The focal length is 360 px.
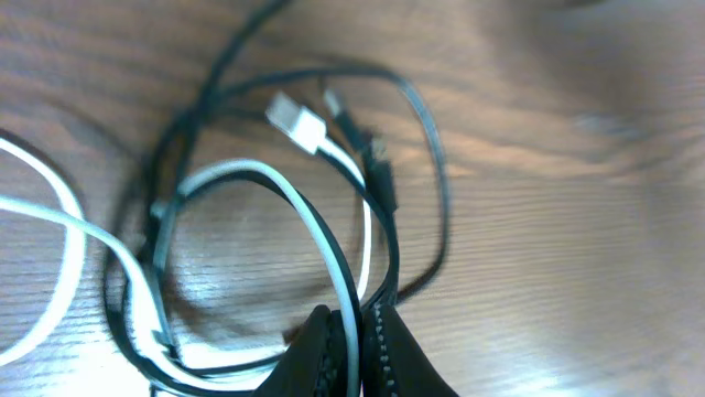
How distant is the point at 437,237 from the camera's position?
21.9cm

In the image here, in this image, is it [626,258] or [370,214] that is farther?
[626,258]

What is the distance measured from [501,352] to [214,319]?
19.2 cm

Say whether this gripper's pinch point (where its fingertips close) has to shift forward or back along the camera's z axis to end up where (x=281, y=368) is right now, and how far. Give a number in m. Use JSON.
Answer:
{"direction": "back", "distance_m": 0.033}

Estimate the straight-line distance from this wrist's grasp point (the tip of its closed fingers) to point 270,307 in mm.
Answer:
94

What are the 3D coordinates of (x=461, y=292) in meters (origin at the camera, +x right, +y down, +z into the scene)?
(0.067, 0.060, 0.228)

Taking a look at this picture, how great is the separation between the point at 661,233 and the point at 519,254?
18.4 cm

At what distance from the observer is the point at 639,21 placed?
0.976ft

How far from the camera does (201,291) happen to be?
0.536 feet

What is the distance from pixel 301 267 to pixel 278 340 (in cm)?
3.8

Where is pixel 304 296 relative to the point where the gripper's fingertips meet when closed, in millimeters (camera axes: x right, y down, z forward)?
(-25, 16, 89)

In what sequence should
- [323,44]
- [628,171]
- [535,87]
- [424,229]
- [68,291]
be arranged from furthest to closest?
1. [628,171]
2. [535,87]
3. [424,229]
4. [323,44]
5. [68,291]

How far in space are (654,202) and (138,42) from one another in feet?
1.329

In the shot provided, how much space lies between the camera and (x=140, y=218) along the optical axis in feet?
0.499

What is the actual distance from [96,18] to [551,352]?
13.35 inches

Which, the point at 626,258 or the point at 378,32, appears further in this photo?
the point at 626,258

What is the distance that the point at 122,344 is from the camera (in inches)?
5.95

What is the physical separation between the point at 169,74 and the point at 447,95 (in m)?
0.151

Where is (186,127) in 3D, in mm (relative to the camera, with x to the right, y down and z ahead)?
(-75, -32, 158)

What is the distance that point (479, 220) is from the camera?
9.14 inches

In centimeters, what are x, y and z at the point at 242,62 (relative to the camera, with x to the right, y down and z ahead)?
(-5.3, -6.4, 16.7)

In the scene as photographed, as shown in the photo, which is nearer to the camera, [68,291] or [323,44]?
[68,291]

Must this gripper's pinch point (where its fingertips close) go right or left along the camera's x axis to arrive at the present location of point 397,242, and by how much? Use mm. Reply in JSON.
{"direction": "right", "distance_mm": 25}

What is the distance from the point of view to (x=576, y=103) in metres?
0.268

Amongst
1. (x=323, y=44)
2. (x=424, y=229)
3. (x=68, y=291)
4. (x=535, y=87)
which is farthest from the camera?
(x=535, y=87)

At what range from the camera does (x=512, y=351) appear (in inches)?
9.87

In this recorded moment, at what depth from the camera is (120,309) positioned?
0.150 meters
